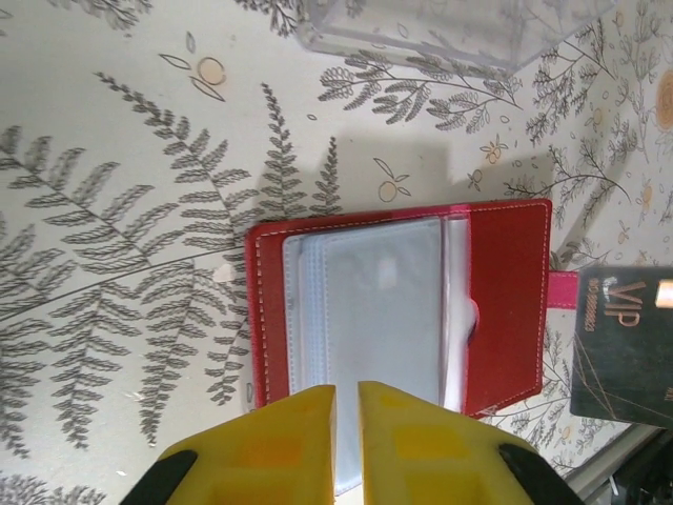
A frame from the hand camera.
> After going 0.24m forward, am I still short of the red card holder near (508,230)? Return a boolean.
False
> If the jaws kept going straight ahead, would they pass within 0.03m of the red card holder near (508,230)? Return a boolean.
False
